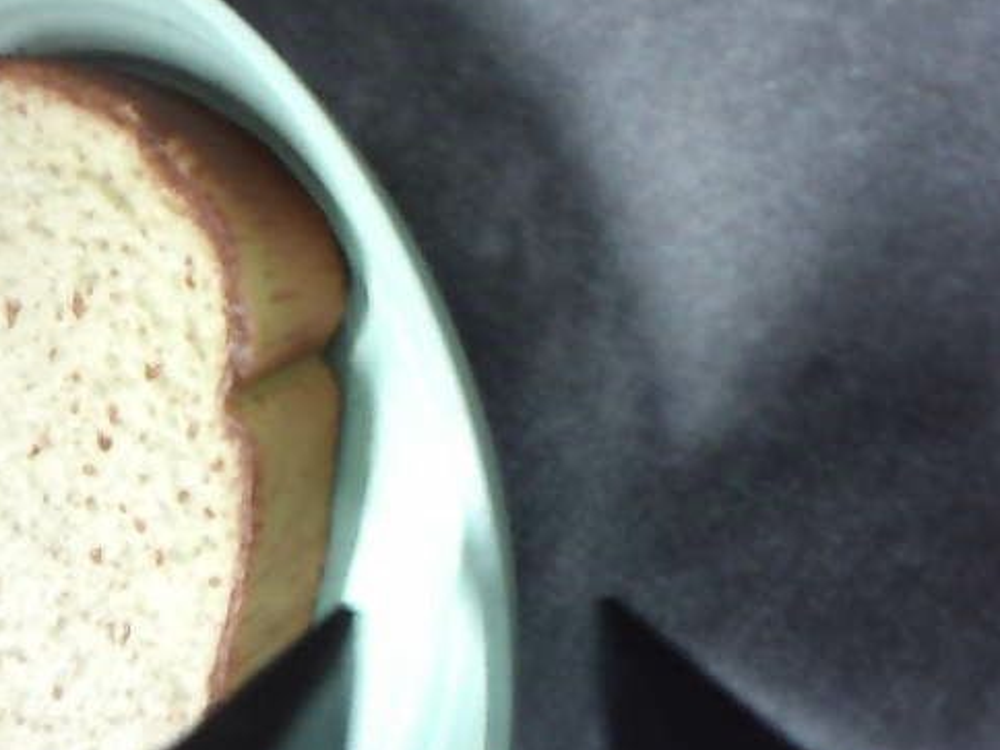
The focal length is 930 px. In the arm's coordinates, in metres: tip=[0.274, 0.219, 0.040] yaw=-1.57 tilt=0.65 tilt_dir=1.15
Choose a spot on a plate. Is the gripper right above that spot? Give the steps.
Plate: at (441, 538)
Where the gripper would land: (530, 606)
Error right in the image ~ -0.012 m
Error up in the image ~ 0.010 m
Image right, in the arm's axes = (cos(yaw), sin(yaw)) = (cos(-1.57), sin(-1.57)) = (0.001, -1.000)
Image up, in the arm's axes = (-sin(yaw), cos(yaw)) = (1.000, 0.001)
Move = error right * image right + error up * image up = -0.012 * (0.001, -1.000) + 0.010 * (1.000, 0.001) = (0.010, 0.012) m
Target = tip + move = (0.274, 0.219) + (0.010, 0.012) = (0.284, 0.231) m
Length of the move = sqrt(0.010**2 + 0.012**2) = 0.016 m
Lined up (within 0.02 m)? 0.016 < 0.02, so yes
